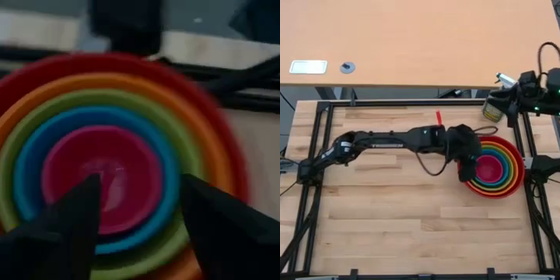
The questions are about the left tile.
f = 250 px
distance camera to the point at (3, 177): 198 millimetres
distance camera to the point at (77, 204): 73 millimetres
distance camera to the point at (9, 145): 211 millimetres
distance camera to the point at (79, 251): 66 millimetres
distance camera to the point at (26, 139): 223 millimetres
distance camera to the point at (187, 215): 99 millimetres
